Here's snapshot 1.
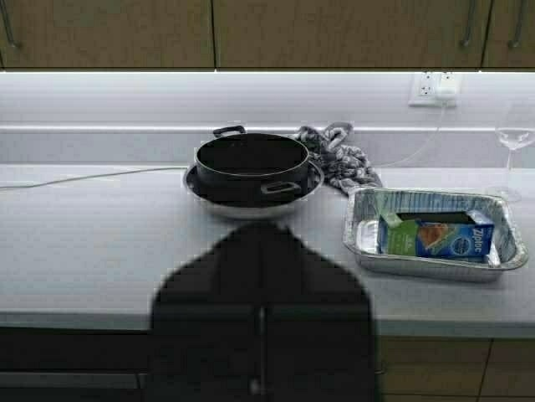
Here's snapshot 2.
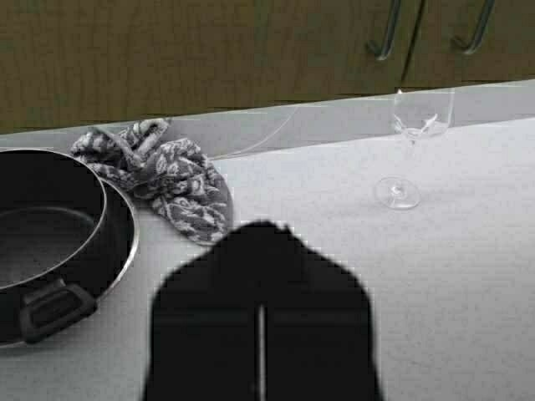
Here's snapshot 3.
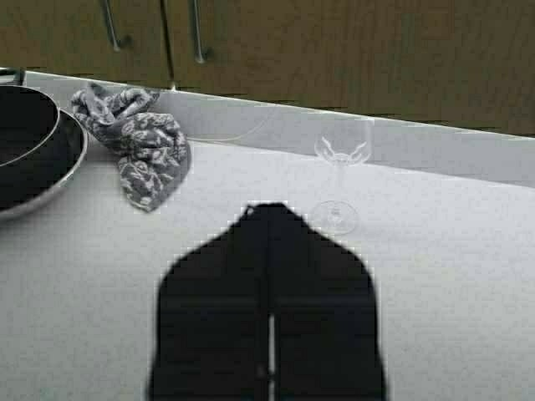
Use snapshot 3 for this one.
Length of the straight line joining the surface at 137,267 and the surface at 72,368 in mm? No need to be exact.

About 152 mm.

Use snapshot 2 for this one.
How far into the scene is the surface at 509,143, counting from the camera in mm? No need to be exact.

About 960 mm.

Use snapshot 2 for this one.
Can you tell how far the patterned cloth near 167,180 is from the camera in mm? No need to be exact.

About 768 mm.

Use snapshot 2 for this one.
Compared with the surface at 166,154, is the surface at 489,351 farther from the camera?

No.

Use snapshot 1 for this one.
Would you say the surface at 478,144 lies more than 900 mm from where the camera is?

Yes.

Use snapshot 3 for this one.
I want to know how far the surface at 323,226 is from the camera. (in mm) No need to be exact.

About 779 mm.

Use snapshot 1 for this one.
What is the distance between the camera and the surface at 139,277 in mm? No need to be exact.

About 913 mm.

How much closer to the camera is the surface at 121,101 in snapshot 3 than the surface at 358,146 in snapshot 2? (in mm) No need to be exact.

123 mm.

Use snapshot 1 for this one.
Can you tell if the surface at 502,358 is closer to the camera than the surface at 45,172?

Yes.

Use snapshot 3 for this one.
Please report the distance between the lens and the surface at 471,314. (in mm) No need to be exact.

About 680 mm.

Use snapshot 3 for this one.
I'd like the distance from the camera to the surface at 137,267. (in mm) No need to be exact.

About 711 mm.

